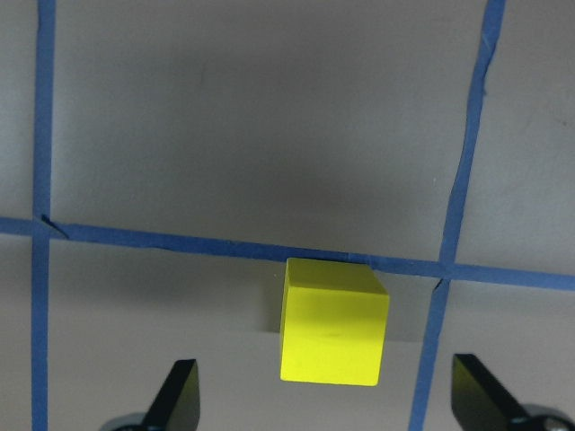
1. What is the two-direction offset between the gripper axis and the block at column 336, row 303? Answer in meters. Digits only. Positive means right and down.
[0.010, -0.011]
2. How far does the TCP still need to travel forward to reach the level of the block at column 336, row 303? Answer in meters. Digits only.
0.042
